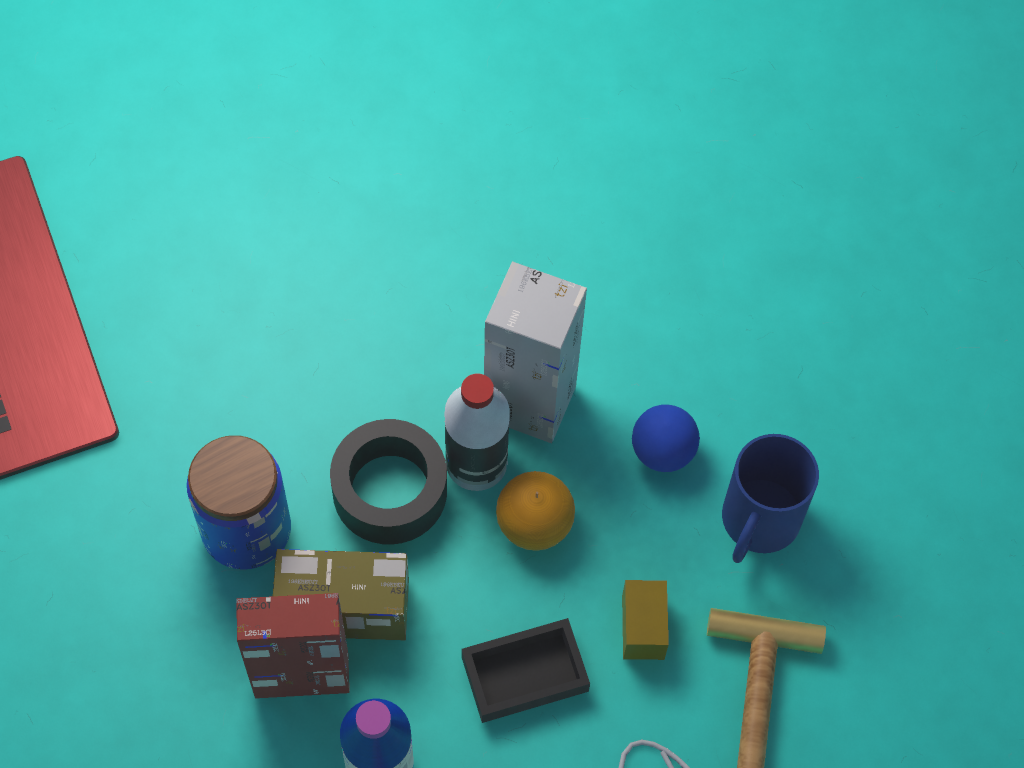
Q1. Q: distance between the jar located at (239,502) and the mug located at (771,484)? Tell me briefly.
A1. 0.53 m or so.

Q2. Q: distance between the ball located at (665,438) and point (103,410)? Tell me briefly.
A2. 0.56 m or so.

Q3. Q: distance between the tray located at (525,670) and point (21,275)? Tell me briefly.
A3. 0.66 m or so.

